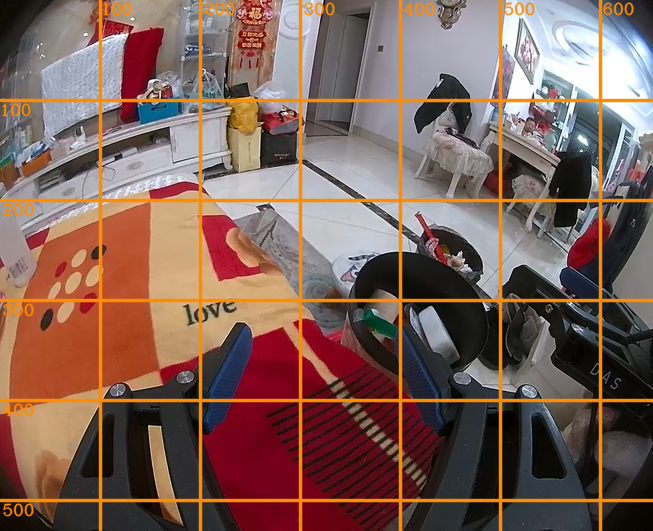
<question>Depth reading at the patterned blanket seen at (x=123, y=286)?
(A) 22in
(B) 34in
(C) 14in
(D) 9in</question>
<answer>D</answer>
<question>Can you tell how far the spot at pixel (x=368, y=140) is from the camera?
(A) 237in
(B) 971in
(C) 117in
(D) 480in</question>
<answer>C</answer>
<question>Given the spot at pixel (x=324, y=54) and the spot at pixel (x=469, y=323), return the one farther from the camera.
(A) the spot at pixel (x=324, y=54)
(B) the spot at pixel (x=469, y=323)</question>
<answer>A</answer>
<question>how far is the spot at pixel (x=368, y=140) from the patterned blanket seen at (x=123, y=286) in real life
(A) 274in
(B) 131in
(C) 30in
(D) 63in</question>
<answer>B</answer>
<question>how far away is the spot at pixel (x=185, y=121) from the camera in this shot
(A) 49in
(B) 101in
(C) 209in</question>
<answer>A</answer>
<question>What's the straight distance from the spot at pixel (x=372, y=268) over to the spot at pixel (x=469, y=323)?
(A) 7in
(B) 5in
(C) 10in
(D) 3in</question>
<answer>A</answer>
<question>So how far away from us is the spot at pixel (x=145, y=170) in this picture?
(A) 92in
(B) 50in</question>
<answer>B</answer>
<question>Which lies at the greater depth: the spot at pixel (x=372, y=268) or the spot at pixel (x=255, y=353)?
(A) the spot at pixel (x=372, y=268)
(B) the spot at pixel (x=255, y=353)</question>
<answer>A</answer>
